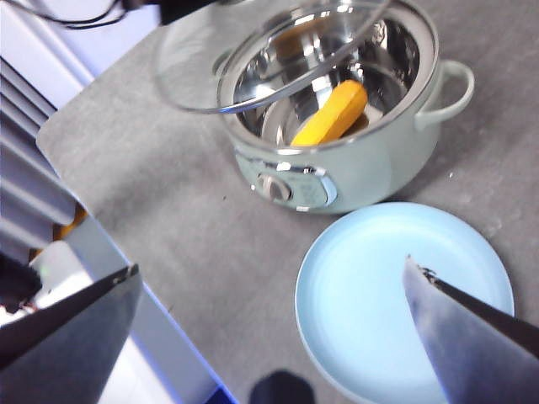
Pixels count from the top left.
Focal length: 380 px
depth order the plate vs the lid at 264,46 - farther	the lid
distance from the lid at 264,46 to the corn at 345,104	0.132 meters
lens-to-corn distance	0.427 meters
physical length of the knob	0.041 meters
distance from camera to the knob	0.399 meters
